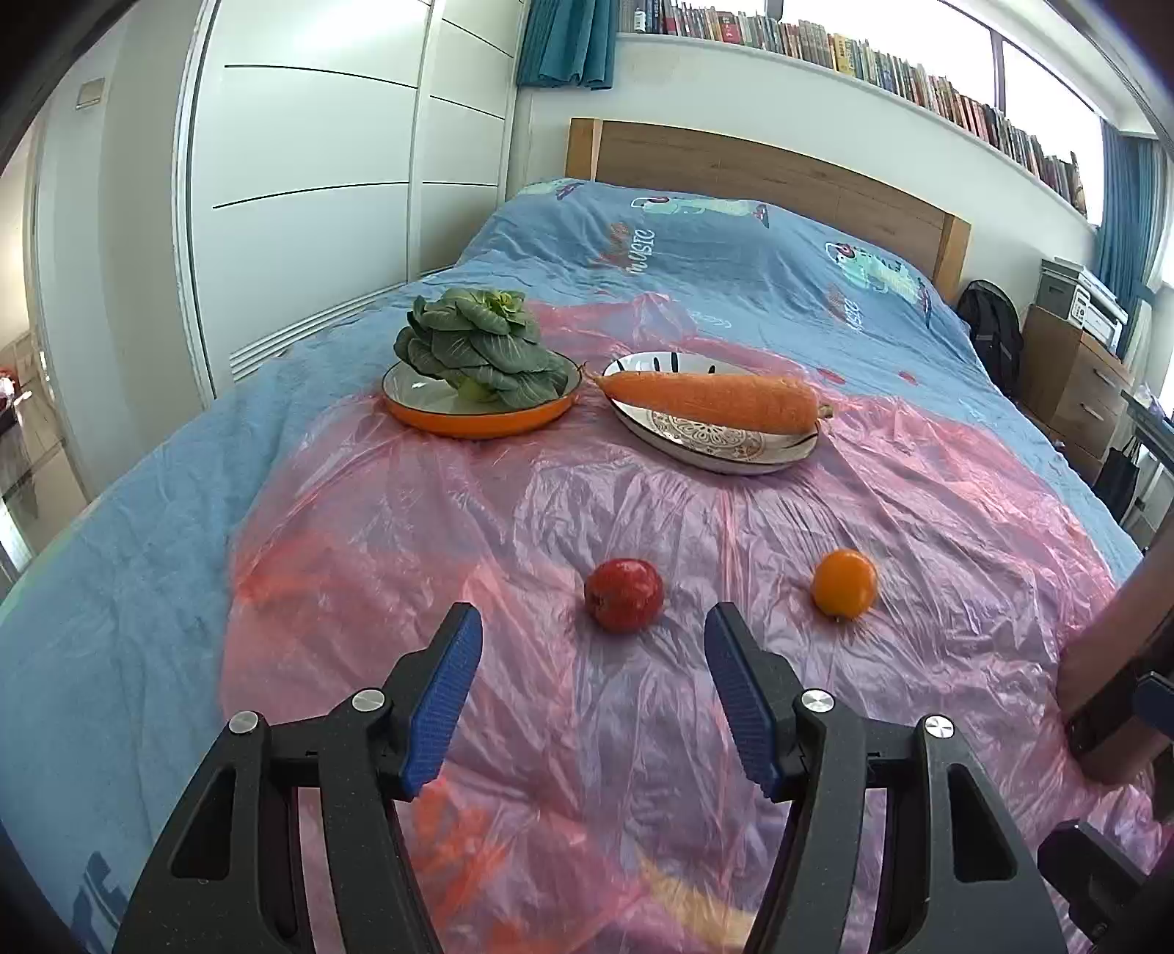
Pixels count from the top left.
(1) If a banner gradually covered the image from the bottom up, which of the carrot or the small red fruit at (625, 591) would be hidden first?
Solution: the small red fruit
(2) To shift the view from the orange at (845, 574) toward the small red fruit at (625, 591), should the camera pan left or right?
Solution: left
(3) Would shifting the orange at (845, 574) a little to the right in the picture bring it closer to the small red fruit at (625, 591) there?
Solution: no
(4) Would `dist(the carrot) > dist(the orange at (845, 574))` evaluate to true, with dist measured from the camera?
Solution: yes
